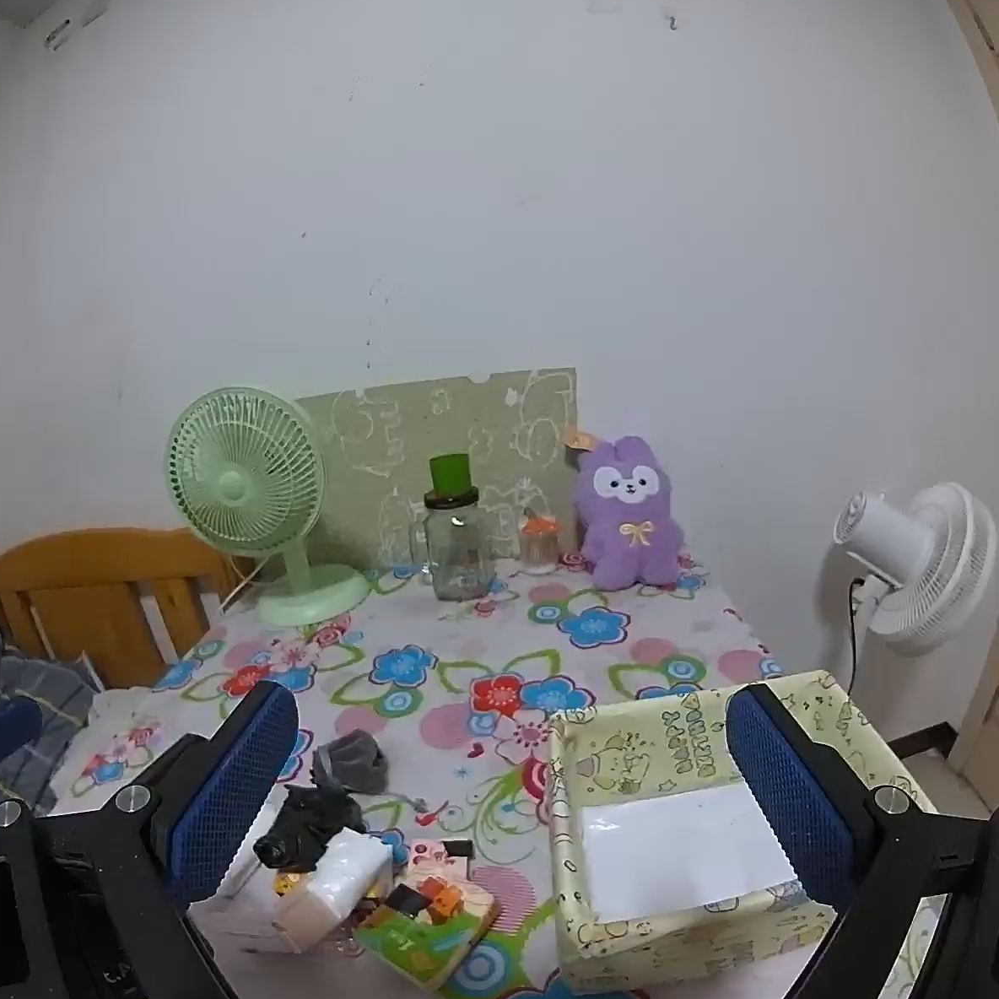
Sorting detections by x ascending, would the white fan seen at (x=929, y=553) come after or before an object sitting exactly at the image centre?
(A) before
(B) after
(B)

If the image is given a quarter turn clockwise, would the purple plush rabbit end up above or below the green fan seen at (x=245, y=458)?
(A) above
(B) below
(B)

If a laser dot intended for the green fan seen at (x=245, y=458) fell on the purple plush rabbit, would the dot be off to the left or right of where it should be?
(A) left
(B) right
(B)

